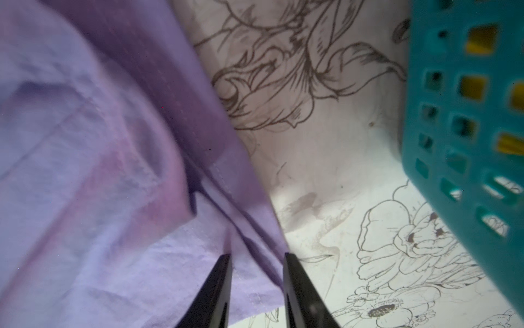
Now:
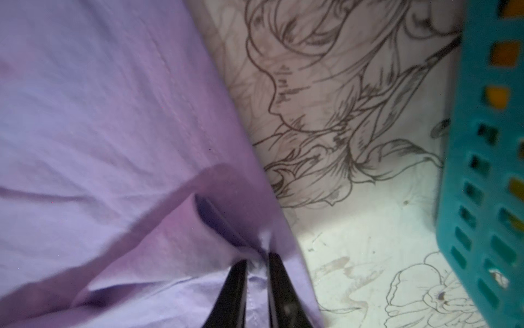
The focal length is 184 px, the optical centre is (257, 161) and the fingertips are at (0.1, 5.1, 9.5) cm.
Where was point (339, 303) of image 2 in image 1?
[309, 250]
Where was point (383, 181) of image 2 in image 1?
[346, 96]
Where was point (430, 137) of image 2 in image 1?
[392, 42]
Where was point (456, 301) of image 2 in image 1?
[425, 243]
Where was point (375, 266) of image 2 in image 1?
[344, 204]
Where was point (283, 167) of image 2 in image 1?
[237, 76]
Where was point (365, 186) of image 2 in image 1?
[328, 103]
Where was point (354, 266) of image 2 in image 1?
[322, 204]
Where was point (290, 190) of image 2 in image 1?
[247, 106]
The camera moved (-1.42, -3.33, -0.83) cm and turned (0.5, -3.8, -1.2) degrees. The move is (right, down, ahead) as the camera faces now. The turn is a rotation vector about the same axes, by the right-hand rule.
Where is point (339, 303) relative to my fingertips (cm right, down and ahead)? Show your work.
In image 1: (309, 250)
Lens distortion: small, but non-square pixels can throw off triangulation
Depth: about 12.1 cm
Right of the camera: about 5.4 cm
Down from the camera: about 8.7 cm
Offset = (right, down, depth) - fingertips = (5.4, 8.7, 12.1) - (0.1, 5.1, 9.5) = (5.3, 3.6, 2.6) cm
Between the fingers? no
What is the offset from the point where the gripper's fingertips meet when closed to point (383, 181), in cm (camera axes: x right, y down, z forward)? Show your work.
In image 1: (346, 96)
Lens distortion: small
With the camera's turn undone = (346, 96) rotated by (-0.5, 3.8, 1.2) degrees = (363, 98)
Shift in y = 98 - 181 = -83 px
Pixels from centre = 98 - 161 = -63 px
Depth = (focal length * move down - pixels from centre * move ahead) / shift = (184 * (-3.33) - (-63) * (-0.83)) / (-83) = (-612.72 - 52.29) / (-83) = -665.01 / (-83) = 8.0 cm
Right of the camera = (x - centre x) * depth / focal length = (383 - 257) * 8.0 / 184 = 5.5 cm
Down from the camera = (y - centre y) * depth / focal length = (181 - 161) * 8.0 / 184 = 0.9 cm
Offset = (right, down, depth) - fingertips = (5.5, 0.9, 8.0) - (0.1, 5.1, 9.5) = (5.4, -4.2, -1.5) cm
Between the fingers? no
